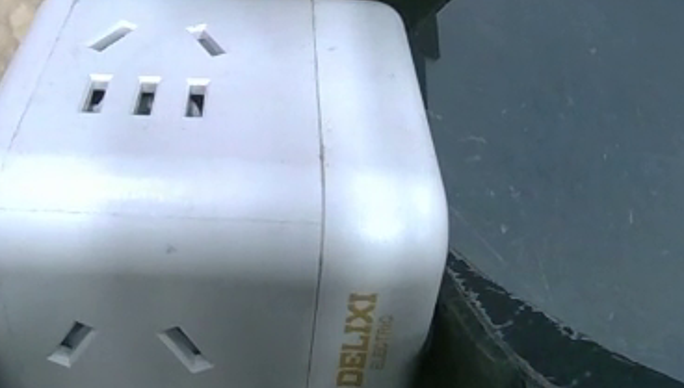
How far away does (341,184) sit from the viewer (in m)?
0.091

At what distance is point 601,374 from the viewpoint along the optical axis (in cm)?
8.3

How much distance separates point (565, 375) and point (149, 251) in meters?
0.045

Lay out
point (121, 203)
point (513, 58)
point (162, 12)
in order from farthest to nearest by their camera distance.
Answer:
1. point (513, 58)
2. point (162, 12)
3. point (121, 203)

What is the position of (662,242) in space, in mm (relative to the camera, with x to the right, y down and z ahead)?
(203, 29, 536)

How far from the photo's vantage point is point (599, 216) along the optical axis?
52.0cm

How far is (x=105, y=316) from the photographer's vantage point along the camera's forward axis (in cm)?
9.2

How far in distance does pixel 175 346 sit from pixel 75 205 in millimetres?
22

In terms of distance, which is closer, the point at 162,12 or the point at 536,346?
the point at 536,346

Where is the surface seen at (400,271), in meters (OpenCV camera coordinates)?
(0.006, 0.008, 0.092)

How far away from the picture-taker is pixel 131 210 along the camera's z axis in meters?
0.087

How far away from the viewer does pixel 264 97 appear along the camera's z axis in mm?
101

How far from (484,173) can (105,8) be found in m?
0.396

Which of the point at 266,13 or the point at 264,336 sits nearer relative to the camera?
the point at 264,336

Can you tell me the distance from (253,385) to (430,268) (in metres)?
0.028

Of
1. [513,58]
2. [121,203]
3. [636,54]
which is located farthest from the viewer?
[636,54]

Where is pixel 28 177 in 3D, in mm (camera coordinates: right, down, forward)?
(-35, -2, 86)

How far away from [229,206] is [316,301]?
15 mm

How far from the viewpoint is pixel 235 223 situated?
8.9cm

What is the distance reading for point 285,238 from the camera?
0.293ft

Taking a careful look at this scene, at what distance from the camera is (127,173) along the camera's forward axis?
3.46 inches

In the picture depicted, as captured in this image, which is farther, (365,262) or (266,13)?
(266,13)

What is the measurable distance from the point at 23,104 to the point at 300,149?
0.114 feet
